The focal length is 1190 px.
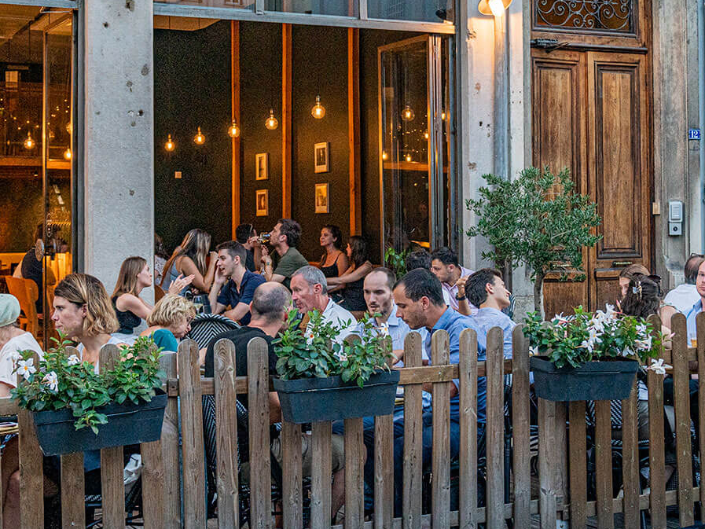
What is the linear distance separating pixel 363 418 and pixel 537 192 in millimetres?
4901

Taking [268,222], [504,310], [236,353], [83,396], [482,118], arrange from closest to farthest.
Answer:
[83,396], [236,353], [504,310], [482,118], [268,222]

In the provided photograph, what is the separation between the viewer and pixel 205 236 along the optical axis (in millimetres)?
10424

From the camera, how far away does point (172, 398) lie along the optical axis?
5.27 m

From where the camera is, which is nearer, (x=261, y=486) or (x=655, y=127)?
(x=261, y=486)

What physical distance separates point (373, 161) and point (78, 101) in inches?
139

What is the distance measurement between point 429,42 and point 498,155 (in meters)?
1.21

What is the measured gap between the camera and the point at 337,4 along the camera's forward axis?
33.9 ft

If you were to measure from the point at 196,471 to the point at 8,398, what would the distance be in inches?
34.2

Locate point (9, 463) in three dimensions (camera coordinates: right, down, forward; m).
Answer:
(-1.51, 0.87, 5.27)

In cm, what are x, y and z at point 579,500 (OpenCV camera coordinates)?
(115, 119, 614)

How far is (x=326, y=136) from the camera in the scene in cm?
1292

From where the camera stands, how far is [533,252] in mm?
9992

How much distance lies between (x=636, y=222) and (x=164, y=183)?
453 centimetres

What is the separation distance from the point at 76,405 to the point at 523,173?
19.9 feet

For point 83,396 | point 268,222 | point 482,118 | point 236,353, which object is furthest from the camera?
point 268,222

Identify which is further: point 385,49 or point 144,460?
point 385,49

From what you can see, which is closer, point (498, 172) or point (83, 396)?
point (83, 396)

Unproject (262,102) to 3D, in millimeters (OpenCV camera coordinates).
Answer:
(-1037, -1858, 13518)

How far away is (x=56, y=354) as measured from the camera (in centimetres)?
479

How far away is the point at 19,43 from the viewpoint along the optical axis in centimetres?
924

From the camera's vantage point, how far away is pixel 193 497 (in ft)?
17.2

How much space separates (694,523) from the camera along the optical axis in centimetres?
656
